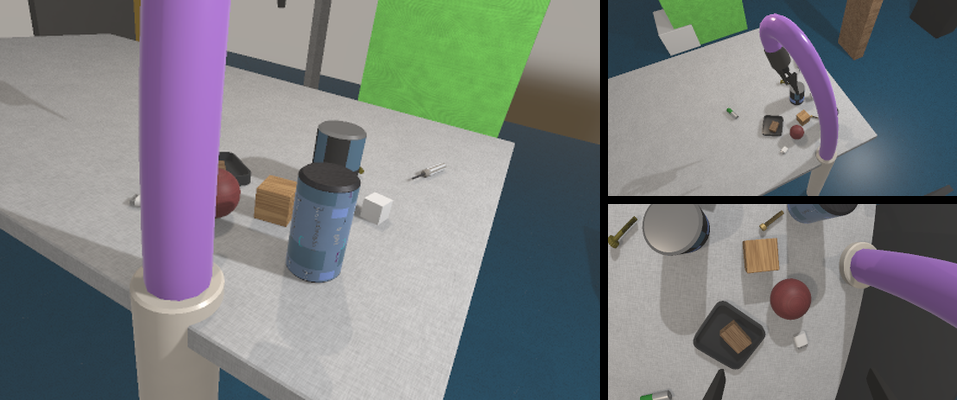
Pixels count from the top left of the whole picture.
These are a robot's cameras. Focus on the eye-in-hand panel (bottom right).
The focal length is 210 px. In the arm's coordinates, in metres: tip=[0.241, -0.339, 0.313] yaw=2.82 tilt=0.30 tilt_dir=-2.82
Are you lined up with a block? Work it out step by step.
Block: at (735, 337)
Where the gripper would land: (747, 284)
Error right in the image: about -0.024 m
Error up in the image: about -0.086 m
Image right, in the arm's axes = (cos(yaw), sin(yaw)) = (cos(2.82), sin(2.82)) = (-0.949, 0.316)
Image up, in the arm's axes = (-sin(yaw), cos(yaw)) = (-0.316, -0.949)
Move = error right * image right + error up * image up = -0.024 * (-0.949, 0.316) + (-0.086) * (-0.316, -0.949) = (0.050, 0.074) m
Goal = tip + move = (0.241, -0.339) + (0.050, 0.074) = (0.291, -0.265) m
Distance to move = sqrt(0.050^2 + 0.074^2) = 0.089 m
Lined up (within 0.02 m)? 0.089 >= 0.02, so no
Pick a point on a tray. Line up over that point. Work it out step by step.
Tray: at (717, 345)
Where the gripper would land: (747, 284)
Error right in the image: about -0.058 m
Error up in the image: about -0.108 m
Image right, in the arm's axes = (cos(yaw), sin(yaw)) = (cos(2.82), sin(2.82)) = (-0.949, 0.316)
Image up, in the arm's axes = (-sin(yaw), cos(yaw)) = (-0.316, -0.949)
Move = error right * image right + error up * image up = -0.058 * (-0.949, 0.316) + (-0.108) * (-0.316, -0.949) = (0.089, 0.084) m
Goal = tip + move = (0.241, -0.339) + (0.089, 0.084) = (0.330, -0.255) m
Distance to move = sqrt(0.089^2 + 0.084^2) = 0.122 m
Already lined up (within 0.02 m)? 0.122 >= 0.02, so no
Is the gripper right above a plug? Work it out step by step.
Plug: at (801, 339)
Where the gripper would land: (747, 284)
Error right in the image: about 0.095 m
Error up in the image: about -0.106 m
Image right, in the arm's axes = (cos(yaw), sin(yaw)) = (cos(2.82), sin(2.82)) = (-0.949, 0.316)
Image up, in the arm's axes = (-sin(yaw), cos(yaw)) = (-0.316, -0.949)
Move = error right * image right + error up * image up = 0.095 * (-0.949, 0.316) + (-0.106) * (-0.316, -0.949) = (-0.057, 0.131) m
Goal = tip + move = (0.241, -0.339) + (-0.057, 0.131) = (0.184, -0.208) m
Distance to move = sqrt((-0.057)^2 + 0.131^2) = 0.143 m
Lined up (within 0.02 m)? 0.143 >= 0.02, so no
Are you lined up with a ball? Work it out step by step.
Ball: at (790, 299)
Where the gripper would land: (747, 284)
Error right in the image: about 0.057 m
Error up in the image: about -0.014 m
Image right, in the arm's axes = (cos(yaw), sin(yaw)) = (cos(2.82), sin(2.82)) = (-0.949, 0.316)
Image up, in the arm's axes = (-sin(yaw), cos(yaw)) = (-0.316, -0.949)
Move = error right * image right + error up * image up = 0.057 * (-0.949, 0.316) + (-0.014) * (-0.316, -0.949) = (-0.050, 0.031) m
Goal = tip + move = (0.241, -0.339) + (-0.050, 0.031) = (0.191, -0.308) m
Distance to move = sqrt((-0.050)^2 + 0.031^2) = 0.059 m
Lined up (within 0.02 m)? 0.059 >= 0.02, so no
